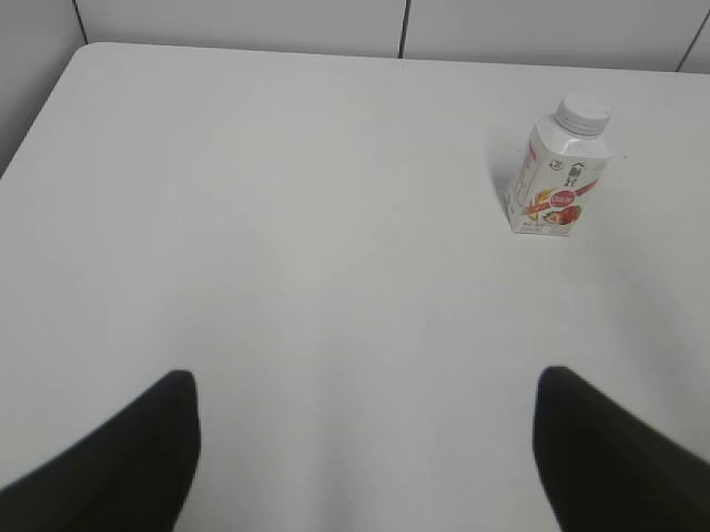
[request] Locate the cap with one point. Write 'null' for anything that's not in the picture.
[reply] (582, 111)
[request] Estimate the camera's range to the spot at (224, 171). Reply in plain English.
[reply] From the lens, the spot at (224, 171) is about 534mm away.
[request] Quick one: depth of the spot at (282, 136)? Reply in plain English.
[reply] The range from the camera to the spot at (282, 136) is 578mm.
